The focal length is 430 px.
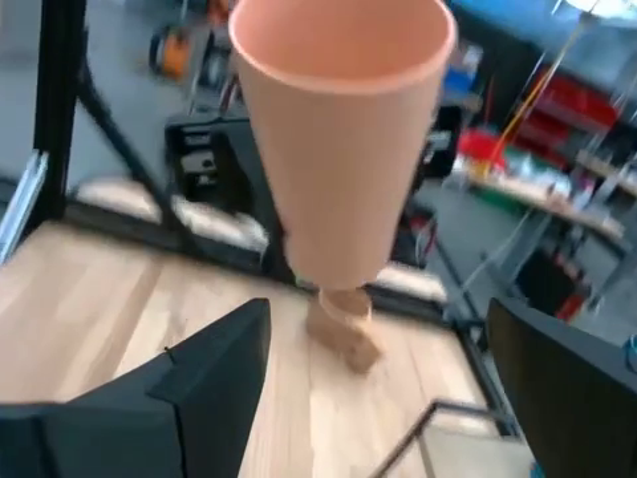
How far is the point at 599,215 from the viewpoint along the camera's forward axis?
2652 millimetres

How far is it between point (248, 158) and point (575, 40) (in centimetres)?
546.8

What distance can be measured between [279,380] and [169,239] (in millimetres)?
298

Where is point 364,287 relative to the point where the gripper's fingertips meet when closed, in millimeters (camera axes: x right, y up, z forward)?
(72, -72, 696)

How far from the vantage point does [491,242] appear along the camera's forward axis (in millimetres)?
3811

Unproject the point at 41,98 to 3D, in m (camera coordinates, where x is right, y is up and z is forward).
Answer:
(-0.356, 0.180, 0.563)

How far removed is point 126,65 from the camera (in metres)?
4.040

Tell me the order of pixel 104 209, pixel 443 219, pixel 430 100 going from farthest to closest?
pixel 443 219 → pixel 104 209 → pixel 430 100

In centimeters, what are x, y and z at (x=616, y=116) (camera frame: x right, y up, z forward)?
(309.2, 127.4, 428.0)

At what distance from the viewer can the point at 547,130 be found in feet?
14.802

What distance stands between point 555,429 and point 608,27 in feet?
18.682

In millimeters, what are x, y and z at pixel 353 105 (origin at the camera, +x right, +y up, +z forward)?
(11, 40, 129)

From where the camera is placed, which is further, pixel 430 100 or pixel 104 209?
pixel 104 209

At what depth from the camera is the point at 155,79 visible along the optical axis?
401.5cm

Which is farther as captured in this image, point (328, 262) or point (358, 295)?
point (358, 295)

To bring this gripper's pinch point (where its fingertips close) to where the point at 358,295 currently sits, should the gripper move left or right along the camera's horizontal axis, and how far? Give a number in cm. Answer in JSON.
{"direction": "right", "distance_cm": 5.0}

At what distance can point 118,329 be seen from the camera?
0.540 metres

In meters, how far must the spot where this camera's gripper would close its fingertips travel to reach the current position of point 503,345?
0.031

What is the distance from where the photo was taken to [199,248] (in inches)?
27.35

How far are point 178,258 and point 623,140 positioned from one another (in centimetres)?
454.7

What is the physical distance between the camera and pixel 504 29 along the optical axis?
170.84 inches

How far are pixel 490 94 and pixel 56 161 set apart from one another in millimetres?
4792

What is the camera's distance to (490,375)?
2.319 feet

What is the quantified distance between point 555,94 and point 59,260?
4.976 meters

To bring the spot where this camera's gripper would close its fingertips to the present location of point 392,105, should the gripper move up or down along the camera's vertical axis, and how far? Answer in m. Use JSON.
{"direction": "up", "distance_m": 0.060}

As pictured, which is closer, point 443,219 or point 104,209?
point 104,209

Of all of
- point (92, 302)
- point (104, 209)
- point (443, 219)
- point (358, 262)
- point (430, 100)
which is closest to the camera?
point (430, 100)
